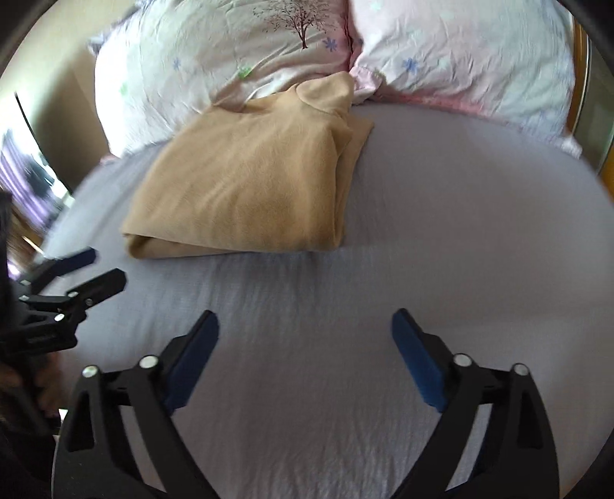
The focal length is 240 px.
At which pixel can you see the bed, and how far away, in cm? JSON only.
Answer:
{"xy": [461, 230], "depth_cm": 14.8}

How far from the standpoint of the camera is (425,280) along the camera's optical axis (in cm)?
13.1

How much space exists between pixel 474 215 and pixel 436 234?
0.05 metres

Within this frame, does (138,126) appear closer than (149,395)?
No

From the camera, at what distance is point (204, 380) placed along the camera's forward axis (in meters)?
0.12

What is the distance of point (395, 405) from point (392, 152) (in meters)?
0.22

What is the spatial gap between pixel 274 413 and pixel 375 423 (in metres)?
0.05

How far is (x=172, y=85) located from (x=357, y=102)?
29.5cm

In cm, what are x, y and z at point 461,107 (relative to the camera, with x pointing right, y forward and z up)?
(25.3, 26.7, 23.7)

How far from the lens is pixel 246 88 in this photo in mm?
284

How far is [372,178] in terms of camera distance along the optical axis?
191 millimetres

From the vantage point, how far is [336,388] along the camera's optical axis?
0.11 m

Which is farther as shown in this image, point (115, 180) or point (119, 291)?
point (115, 180)

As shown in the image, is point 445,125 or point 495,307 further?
point 445,125

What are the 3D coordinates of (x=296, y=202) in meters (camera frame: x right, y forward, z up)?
(-0.005, 0.121, 0.026)

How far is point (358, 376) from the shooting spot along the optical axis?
0.352ft

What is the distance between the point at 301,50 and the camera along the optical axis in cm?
24.8

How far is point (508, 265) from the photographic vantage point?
0.409 feet
